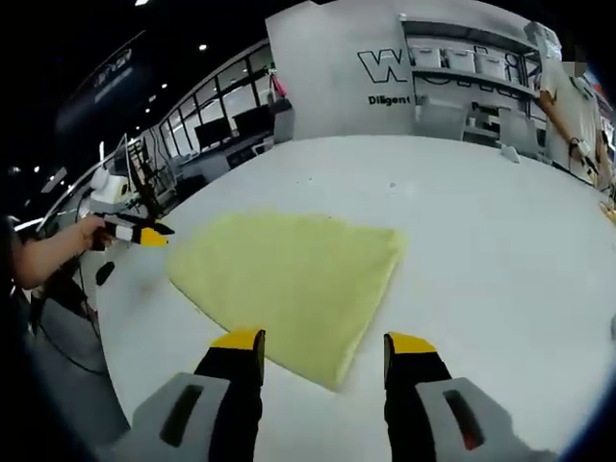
[request] What depth does the camera see the spot at pixel (338,203) at? In millimeters, please. Reply in plain English.
[reply] Roughly 368 millimetres from the viewpoint.
[request] What's nearer the camera in this picture, the spot at pixel (345,376) or the table near (481,250)? Reply in plain English.
[reply] Should be the spot at pixel (345,376).
[request] What is the distance between the camera and the spot at pixel (304,97)? In millimeters, please. Reply in plain English.
[reply] Roughly 2130 millimetres.
[request] The spot at pixel (457,200) farther than the spot at pixel (295,336) by? In millimeters, please. Reply in plain English.
[reply] Estimated 127 millimetres.
[request] How far does the spot at pixel (372,378) lie from the point of view of this shot? In millimeters, please. Reply in plain English.
[reply] Somewhere near 134 millimetres.
[request] Estimate how far from the lens the spot at pixel (262,141) is. In millimeters, please. Reply in plain English.
[reply] Roughly 2205 millimetres.
